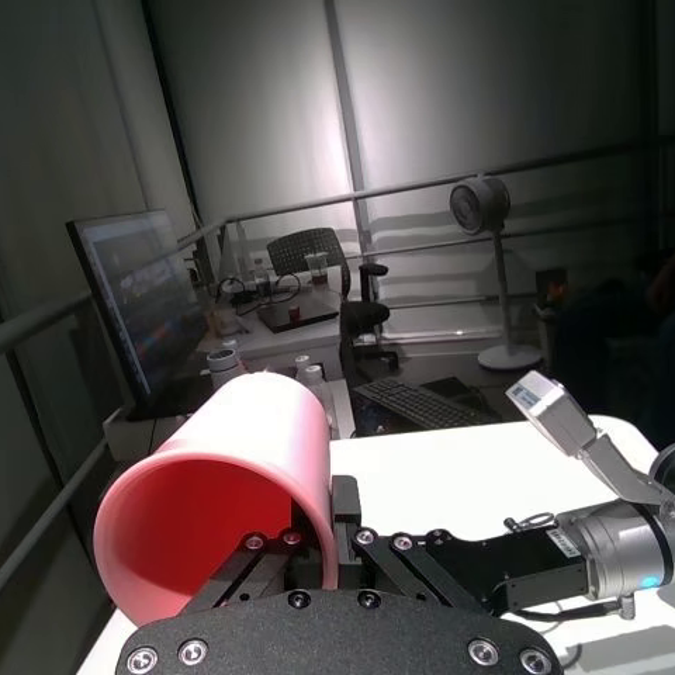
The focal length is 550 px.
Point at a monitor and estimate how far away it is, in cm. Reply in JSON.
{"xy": [128, 253], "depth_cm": 113.9}
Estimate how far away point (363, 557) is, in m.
0.142
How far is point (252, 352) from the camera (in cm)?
157.3
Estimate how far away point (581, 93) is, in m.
2.760
